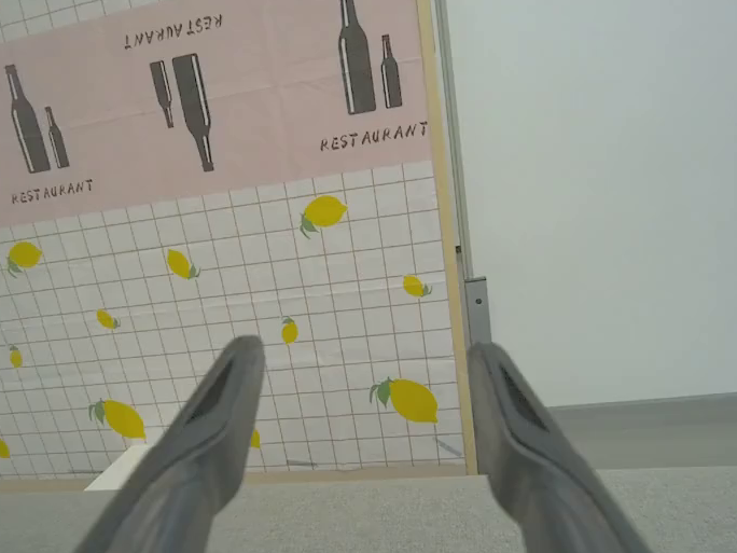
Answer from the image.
The estimated depth of the spot at pixel 564,16 from the camera is 93 centimeters.
The spot at pixel 47,512 has a depth from the camera of 46 centimeters.
The depth of the spot at pixel 679,81 is 93 centimeters.
Looking through the camera, the spot at pixel 371,322 is about 90 centimeters away.
